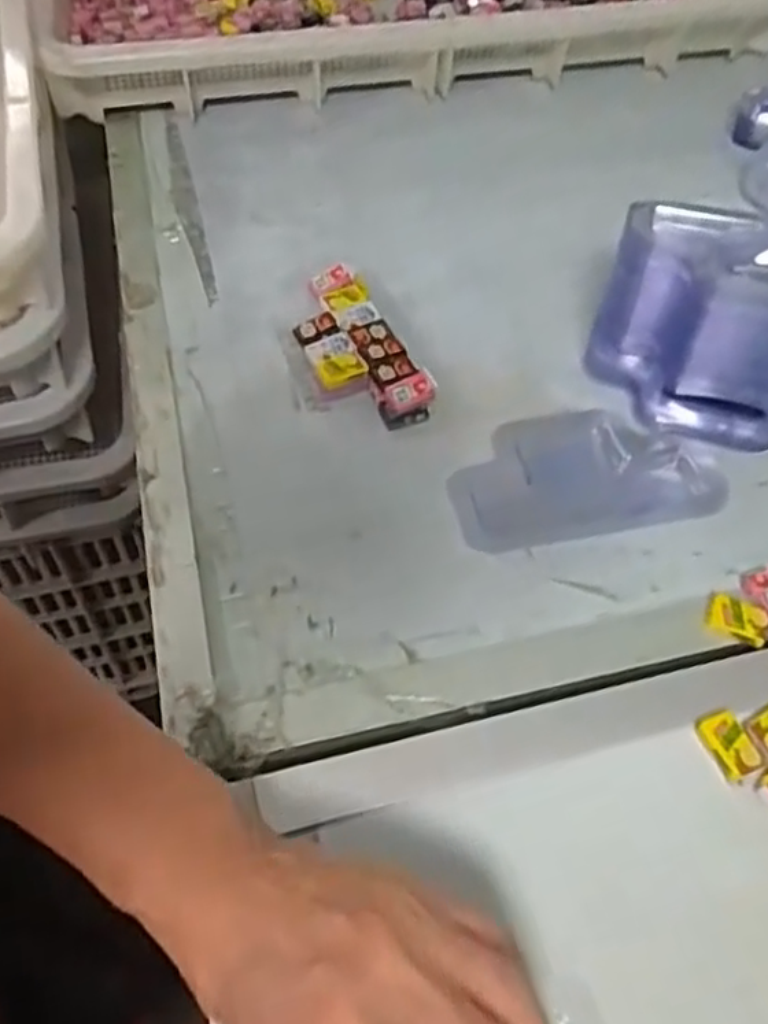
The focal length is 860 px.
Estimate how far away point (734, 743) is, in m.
0.370
